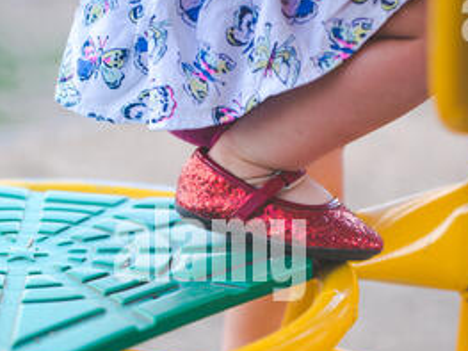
Give me the direct distance from the point at x=335, y=31 to the sparkly ballet flat @ x=273, y=211. In centimetres, please. Round it.

approximately 13 cm

Which is nearer to us in this shot, the point at x=54, y=216 or the point at x=371, y=88?

the point at x=371, y=88

Give me the range from the camera to the sparkly ballet flat @ x=273, y=211. In centimetres, please. Round it.

approximately 80 cm

Say the depth of the point at x=129, y=61. In centimetres, please. Round it.

approximately 81 cm

Where along the depth axis is the point at x=335, y=31, counting from the camera? In centimetres, please. Round it.

approximately 75 cm

Find the distance between the point at x=54, y=216 and the point at x=371, y=88. In centimetres, please. Round it.

approximately 27 cm

